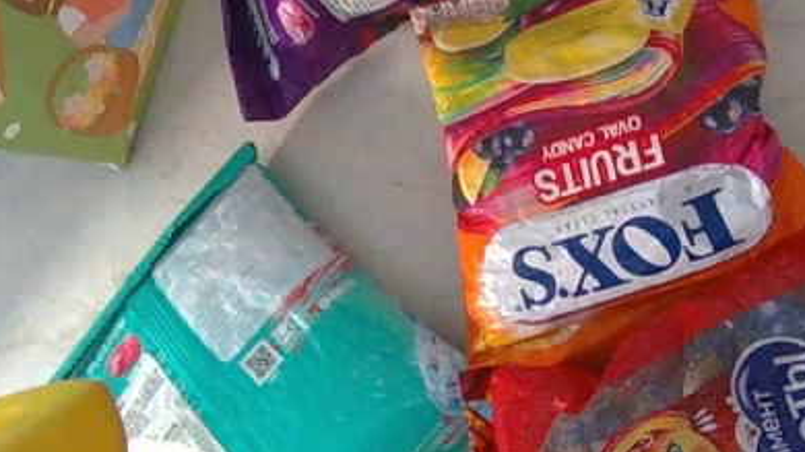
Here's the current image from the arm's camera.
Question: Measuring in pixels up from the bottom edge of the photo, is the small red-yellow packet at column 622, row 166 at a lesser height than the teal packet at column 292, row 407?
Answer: No

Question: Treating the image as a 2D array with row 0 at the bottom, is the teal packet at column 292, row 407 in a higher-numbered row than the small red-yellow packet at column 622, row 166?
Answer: No

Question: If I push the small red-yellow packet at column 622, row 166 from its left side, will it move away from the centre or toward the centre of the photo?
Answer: Away from the centre

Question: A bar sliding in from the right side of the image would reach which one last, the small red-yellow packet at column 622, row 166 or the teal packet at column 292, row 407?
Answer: The teal packet

